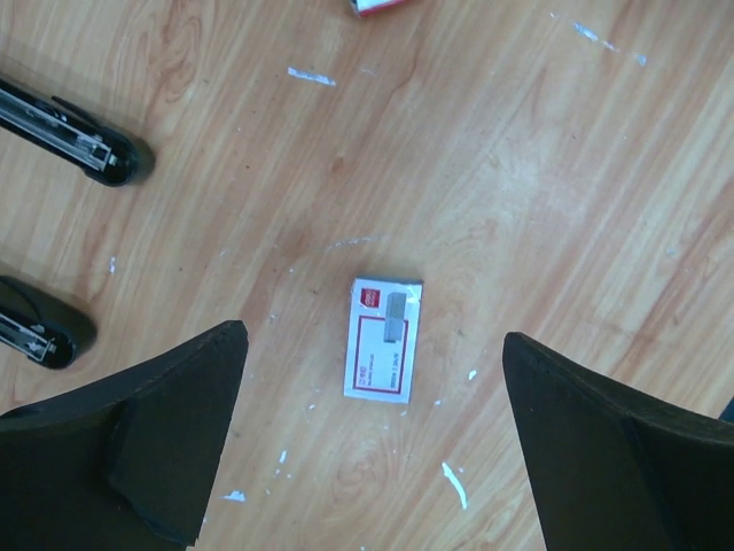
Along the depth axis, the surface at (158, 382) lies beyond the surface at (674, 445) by 3.0 centimetres.
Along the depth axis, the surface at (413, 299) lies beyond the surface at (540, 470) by 12.6 centimetres.
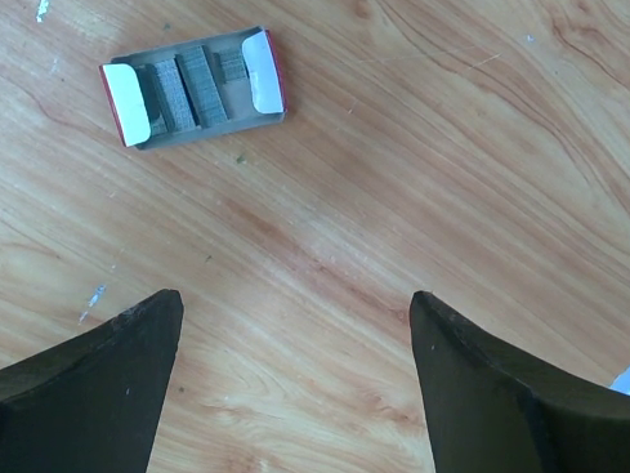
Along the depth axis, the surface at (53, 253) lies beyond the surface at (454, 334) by 14.2 centimetres.
